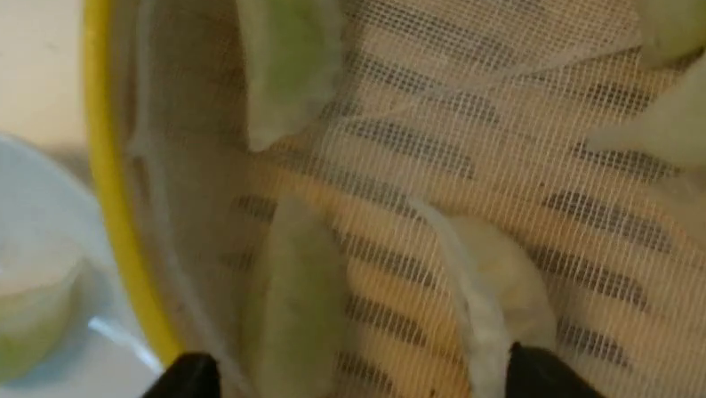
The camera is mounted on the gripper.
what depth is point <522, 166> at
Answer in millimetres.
202 mm
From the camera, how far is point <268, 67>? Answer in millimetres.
193 mm
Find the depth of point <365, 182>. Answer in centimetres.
20 cm
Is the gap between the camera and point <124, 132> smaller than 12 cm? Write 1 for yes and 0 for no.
0
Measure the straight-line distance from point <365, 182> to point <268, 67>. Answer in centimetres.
4 cm
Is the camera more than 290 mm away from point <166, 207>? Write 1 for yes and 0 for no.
0
